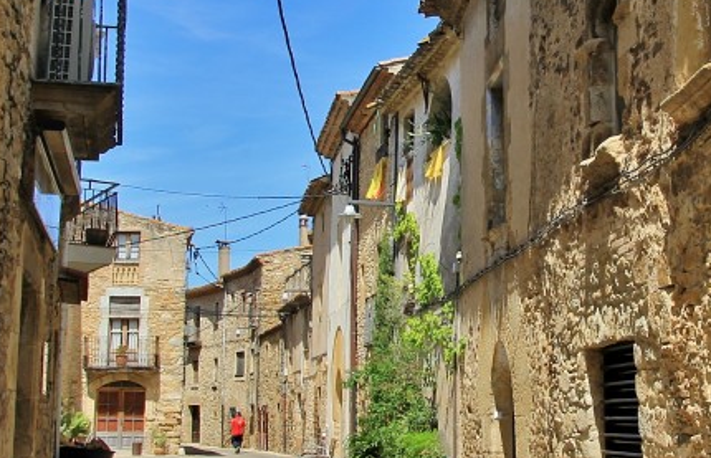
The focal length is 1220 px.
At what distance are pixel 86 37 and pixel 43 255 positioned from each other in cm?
199

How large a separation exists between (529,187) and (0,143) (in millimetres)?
5199

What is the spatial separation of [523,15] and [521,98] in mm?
793

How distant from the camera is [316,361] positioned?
28.6 meters

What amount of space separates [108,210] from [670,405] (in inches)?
394

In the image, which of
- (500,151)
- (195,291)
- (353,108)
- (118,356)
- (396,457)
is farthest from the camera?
(195,291)

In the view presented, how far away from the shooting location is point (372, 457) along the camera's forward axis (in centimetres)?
1758

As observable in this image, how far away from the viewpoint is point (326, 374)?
26.5 m

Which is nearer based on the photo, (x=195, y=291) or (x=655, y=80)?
(x=655, y=80)

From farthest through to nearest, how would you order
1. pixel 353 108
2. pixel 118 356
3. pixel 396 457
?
pixel 118 356 → pixel 353 108 → pixel 396 457

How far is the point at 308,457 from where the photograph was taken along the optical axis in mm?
27723

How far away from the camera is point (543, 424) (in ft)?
34.4

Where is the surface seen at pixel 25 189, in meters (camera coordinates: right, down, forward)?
(-2.25, -0.28, 8.90)

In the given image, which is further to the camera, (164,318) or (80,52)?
(164,318)

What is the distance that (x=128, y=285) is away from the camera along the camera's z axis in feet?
144

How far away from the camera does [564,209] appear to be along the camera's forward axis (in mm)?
9873

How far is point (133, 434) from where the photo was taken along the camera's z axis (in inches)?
1716

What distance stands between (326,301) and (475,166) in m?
13.5

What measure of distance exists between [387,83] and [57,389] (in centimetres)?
1005

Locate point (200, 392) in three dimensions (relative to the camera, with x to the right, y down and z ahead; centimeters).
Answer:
(-616, 665, 5174)

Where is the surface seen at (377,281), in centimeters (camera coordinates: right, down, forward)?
(38, 84, 1971)

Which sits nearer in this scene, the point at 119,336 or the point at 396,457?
the point at 396,457

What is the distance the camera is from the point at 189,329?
170 feet
